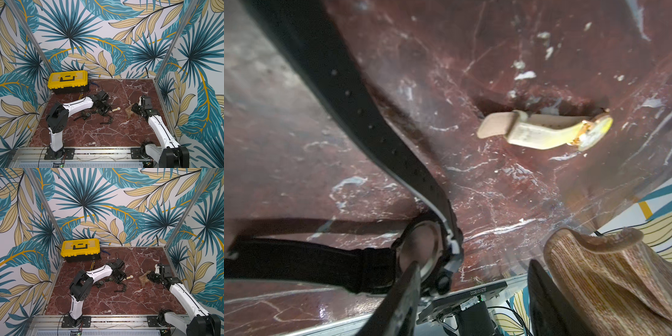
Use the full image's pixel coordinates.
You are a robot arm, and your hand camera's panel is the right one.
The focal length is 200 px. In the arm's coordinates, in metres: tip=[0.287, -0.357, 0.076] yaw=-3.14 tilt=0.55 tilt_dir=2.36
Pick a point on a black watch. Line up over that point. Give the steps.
Black watch: pixel (432, 256)
Going straight down, the gripper lands at: (454, 218)
Gap right in the image ≈ -0.017 m
Gap up in the image ≈ -0.025 m
Image right, in the arm's axes = (cos(yaw), sin(yaw)) = (cos(-3.14), sin(-3.14)) = (-1.000, -0.002)
Image up, in the arm's axes = (-sin(yaw), cos(yaw)) = (0.002, -1.000)
Move = gap right × image right + gap up × image up = -0.017 × (-1.000, -0.002) + (-0.025) × (0.002, -1.000) = (0.017, 0.025) m
Goal = tip + move = (0.287, -0.357) + (0.017, 0.025) = (0.304, -0.332) m
Length of the move = √(0.017² + 0.025²) = 0.030 m
Lined up before moving (within 0.02 m)? 0.030 ≥ 0.02, so no
